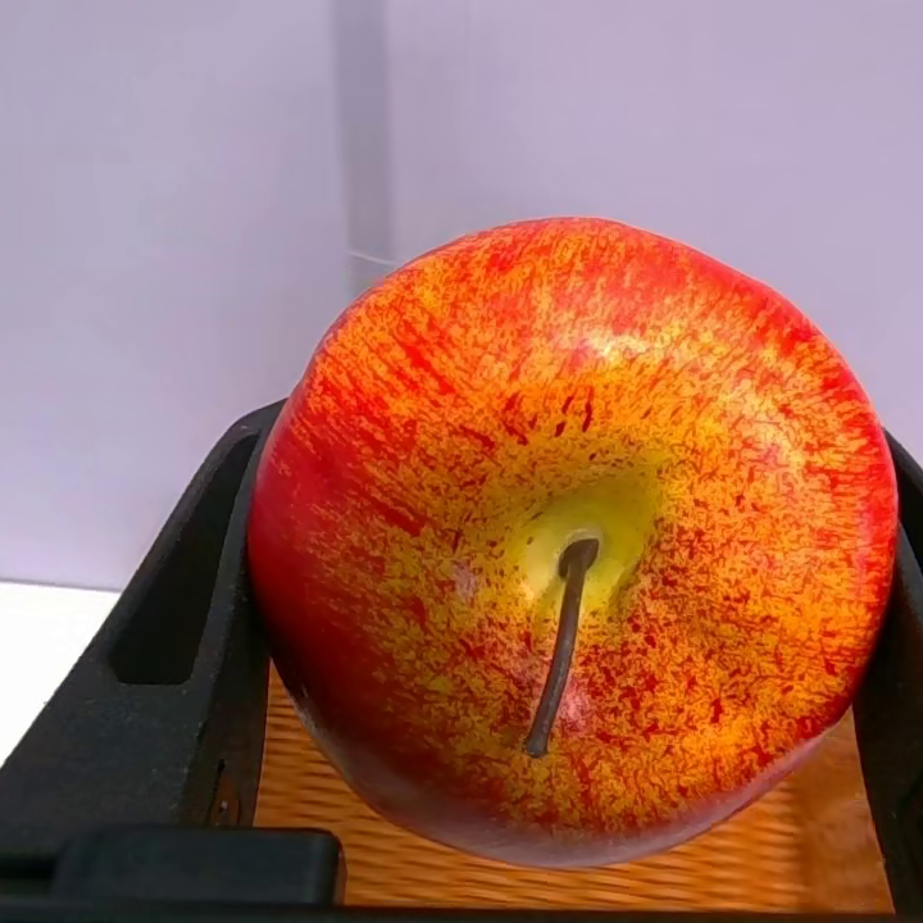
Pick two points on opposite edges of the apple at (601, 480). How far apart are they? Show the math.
True size: about 7.2 cm
Endpoints: (429, 836), (709, 258)
Size in the image = sqrt((709 - 429)^2 + (836 - 258)^2) = 642 px
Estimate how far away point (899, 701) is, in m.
0.091
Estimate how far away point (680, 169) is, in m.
0.239
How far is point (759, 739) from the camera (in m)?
0.089
